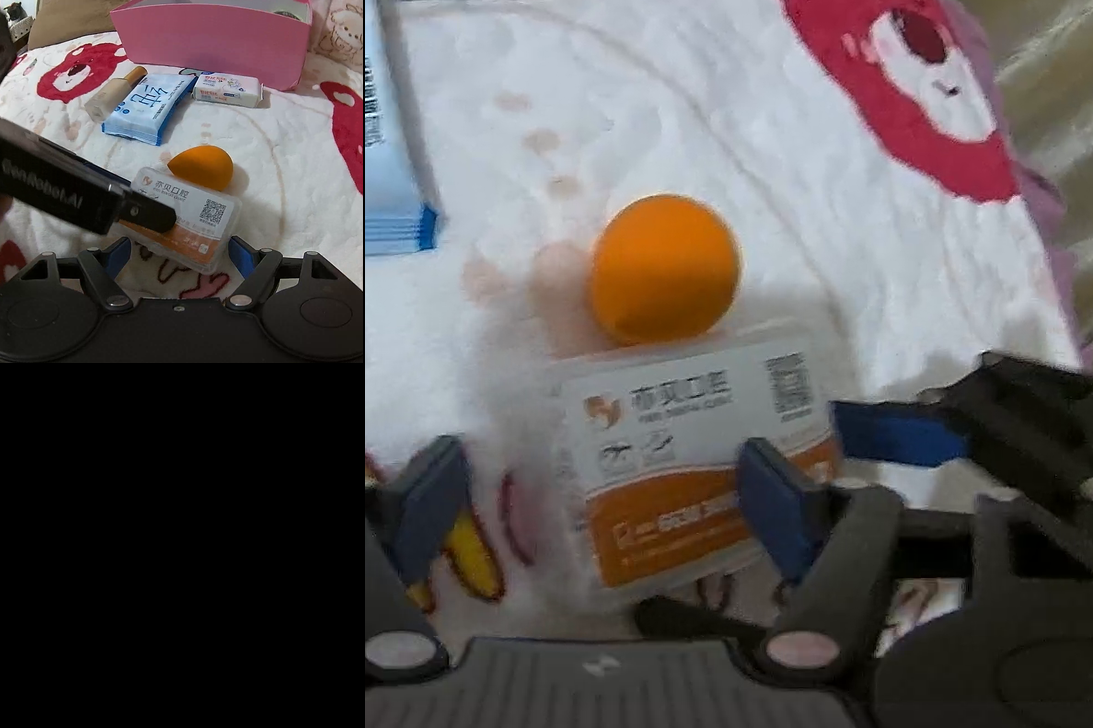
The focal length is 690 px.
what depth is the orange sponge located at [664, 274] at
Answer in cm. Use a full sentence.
The distance between the lens and the orange sponge located at [664, 274] is 16.9 cm.
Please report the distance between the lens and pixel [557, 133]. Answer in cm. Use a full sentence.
The z-distance from the camera to pixel [557, 133] is 19.2 cm.
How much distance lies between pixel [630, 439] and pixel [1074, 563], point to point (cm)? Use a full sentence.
A string stretched from pixel [630, 439] to pixel [1074, 563] would measure 9.7 cm.
